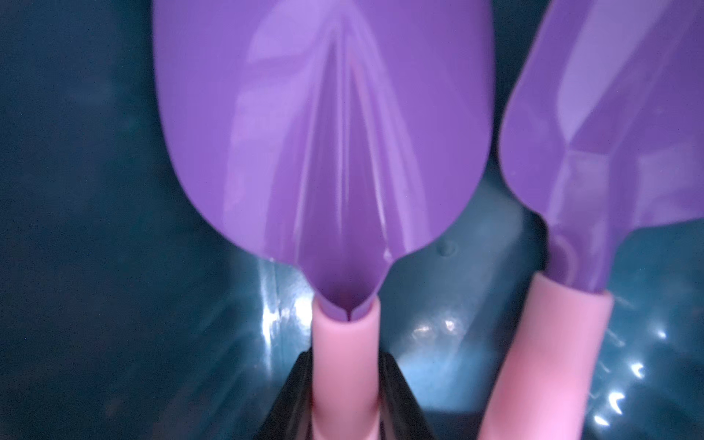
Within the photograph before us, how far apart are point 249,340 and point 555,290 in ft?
0.329

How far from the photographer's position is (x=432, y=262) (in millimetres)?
81

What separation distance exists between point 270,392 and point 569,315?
10.9cm

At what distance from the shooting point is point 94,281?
0.046 metres

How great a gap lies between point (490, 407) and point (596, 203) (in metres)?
0.069

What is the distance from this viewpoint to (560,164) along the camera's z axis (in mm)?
63

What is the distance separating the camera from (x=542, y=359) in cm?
7.2

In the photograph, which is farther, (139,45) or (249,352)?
(249,352)

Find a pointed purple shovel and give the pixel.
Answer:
(323, 133)

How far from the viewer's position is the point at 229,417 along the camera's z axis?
8.7 cm

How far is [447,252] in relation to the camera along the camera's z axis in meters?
0.079

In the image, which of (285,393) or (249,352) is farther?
(249,352)

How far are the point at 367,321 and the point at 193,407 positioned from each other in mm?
57

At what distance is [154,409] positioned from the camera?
6.0cm

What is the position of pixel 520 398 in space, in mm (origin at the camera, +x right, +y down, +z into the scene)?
(54, 51, 76)

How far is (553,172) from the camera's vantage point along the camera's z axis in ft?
0.209

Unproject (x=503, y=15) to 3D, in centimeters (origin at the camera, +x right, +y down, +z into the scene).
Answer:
(4.0, -4.8, 6.1)

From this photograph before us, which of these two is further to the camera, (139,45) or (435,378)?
(435,378)
